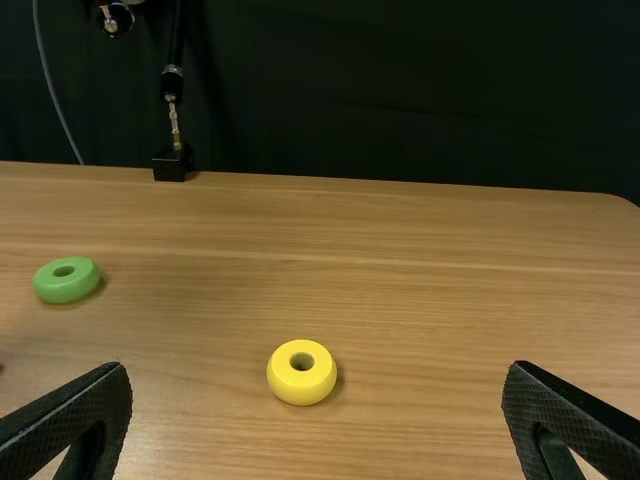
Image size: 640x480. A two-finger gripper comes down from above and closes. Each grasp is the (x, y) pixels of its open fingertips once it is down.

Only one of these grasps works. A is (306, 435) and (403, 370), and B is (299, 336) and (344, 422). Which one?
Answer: B

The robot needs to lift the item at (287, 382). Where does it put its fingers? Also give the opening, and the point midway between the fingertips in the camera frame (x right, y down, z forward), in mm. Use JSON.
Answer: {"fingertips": [[252, 378], [351, 381]], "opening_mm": 70, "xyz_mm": [-8, 99, 277]}

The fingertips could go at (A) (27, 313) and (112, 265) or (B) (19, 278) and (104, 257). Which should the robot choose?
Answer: A

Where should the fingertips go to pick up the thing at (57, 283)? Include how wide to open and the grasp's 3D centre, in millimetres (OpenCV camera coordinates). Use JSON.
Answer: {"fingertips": [[23, 299], [112, 272]], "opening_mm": 74, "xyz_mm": [-225, 40, 356]}

